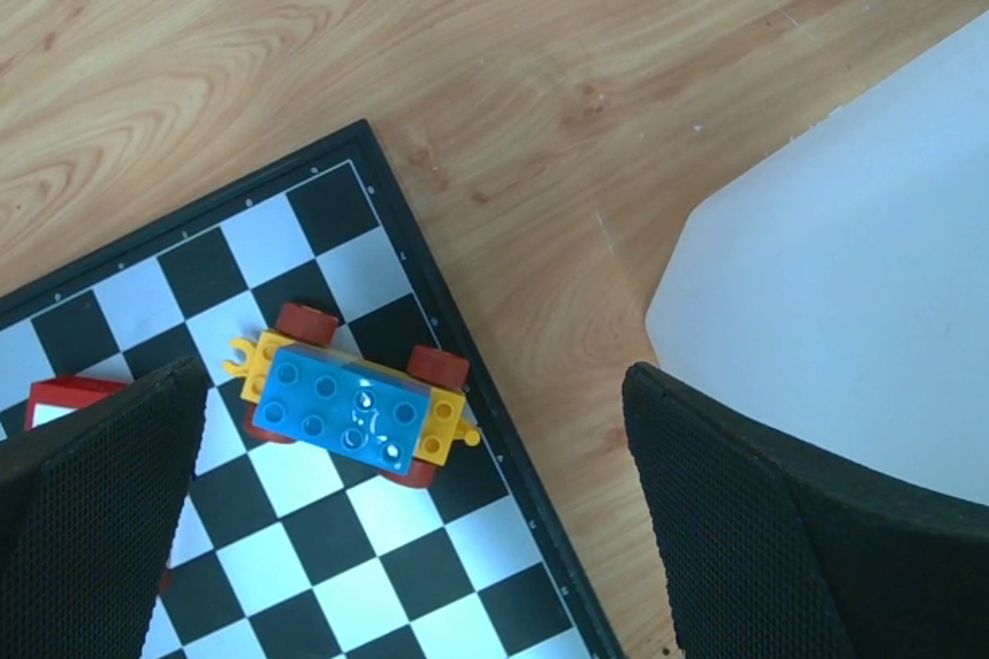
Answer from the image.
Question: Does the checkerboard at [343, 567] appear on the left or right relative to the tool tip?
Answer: Left.

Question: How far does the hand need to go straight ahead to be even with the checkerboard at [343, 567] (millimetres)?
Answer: Roughly 28 mm.

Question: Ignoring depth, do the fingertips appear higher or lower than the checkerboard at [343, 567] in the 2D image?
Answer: Higher.

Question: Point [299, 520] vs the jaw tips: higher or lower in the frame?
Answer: Lower.

